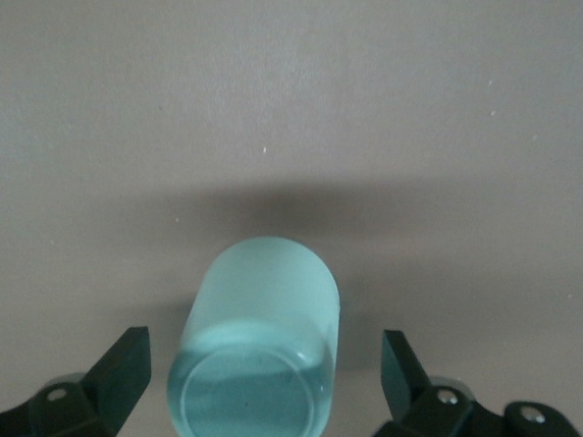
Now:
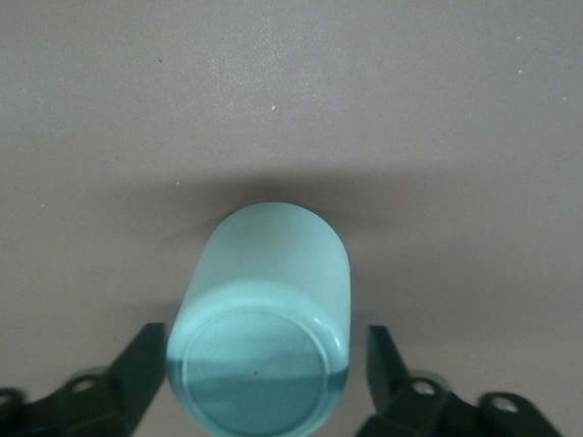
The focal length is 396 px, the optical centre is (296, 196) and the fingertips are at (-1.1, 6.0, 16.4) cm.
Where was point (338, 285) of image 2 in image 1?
[324, 317]
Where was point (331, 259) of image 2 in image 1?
[318, 293]
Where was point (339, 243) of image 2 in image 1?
[328, 274]
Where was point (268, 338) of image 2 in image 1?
[257, 372]
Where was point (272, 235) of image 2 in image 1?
[264, 271]
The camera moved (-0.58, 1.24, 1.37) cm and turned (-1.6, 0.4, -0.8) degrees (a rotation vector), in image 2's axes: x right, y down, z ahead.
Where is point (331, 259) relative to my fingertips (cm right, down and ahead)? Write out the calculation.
Match in image 1: (318, 293)
Lens distortion: small
Without the rotation = (318, 293) rotated by (1.6, -0.4, 0.8) degrees = (314, 282)
Shift in y = 282 − 259 = 23 px
Pixels from centre = 282 − 196 = 86 px
Depth = (focal length × move down − pixels from centre × move ahead) / shift = (396 × 1.24 − 86 × 1.37) / 23 = (491.04 − 117.82) / 23 = 373.22 / 23 = 16.2 cm
Right of the camera = (x − centre x) × depth / focal length = (331 − 296) × 16.2 / 396 = 1.4 cm
Down from the camera = (y − centre y) × depth / focal length = (259 − 196) × 16.2 / 396 = 2.6 cm
Offset = (right, down, depth) − fingertips = (1.4, 2.6, 16.2) − (-1.1, 6.0, 16.4) = (2.5, -3.4, -0.2) cm
Would the fingertips close on that exact spot? no
